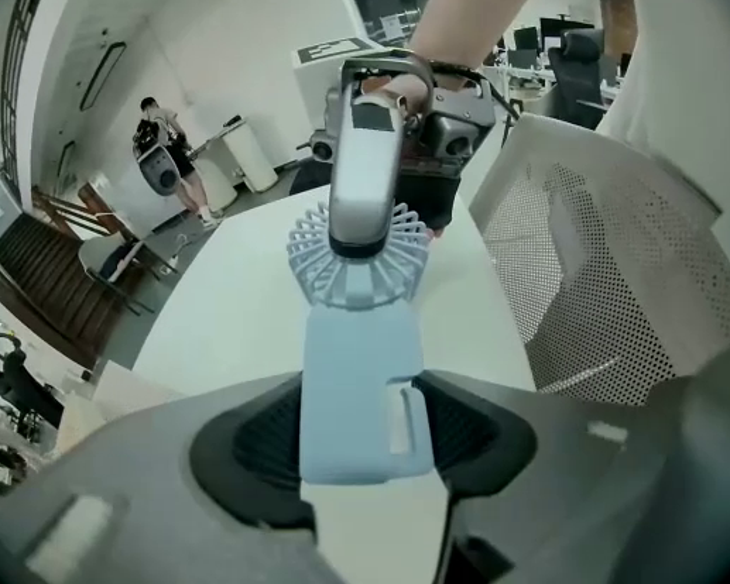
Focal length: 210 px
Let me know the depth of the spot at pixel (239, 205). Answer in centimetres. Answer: 207.1 centimetres.
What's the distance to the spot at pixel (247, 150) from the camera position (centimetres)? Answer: 165.9 centimetres.
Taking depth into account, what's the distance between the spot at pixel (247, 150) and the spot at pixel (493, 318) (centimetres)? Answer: 241.6 centimetres.
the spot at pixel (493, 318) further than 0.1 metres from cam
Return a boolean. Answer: True
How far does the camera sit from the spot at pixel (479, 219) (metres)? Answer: 0.249 metres.
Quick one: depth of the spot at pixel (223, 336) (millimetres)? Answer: 260 millimetres.
